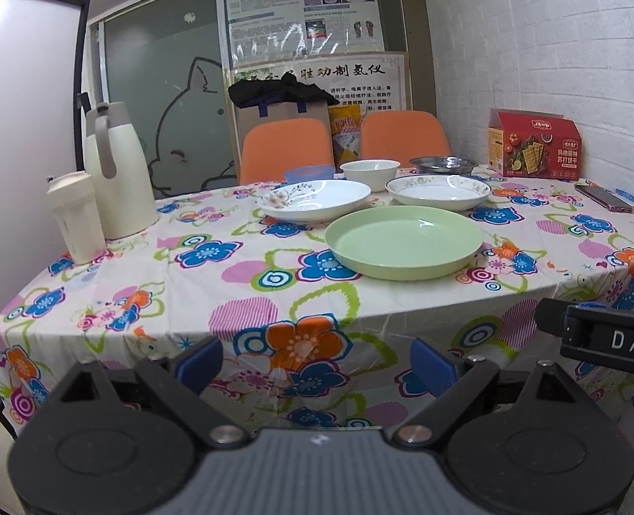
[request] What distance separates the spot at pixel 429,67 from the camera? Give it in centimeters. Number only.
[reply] 140.6
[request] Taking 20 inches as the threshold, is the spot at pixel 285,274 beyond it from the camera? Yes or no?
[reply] No
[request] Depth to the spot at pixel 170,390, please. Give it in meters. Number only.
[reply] 0.074
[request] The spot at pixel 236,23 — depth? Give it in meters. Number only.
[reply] 1.309
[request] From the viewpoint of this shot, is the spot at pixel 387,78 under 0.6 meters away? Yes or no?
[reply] No
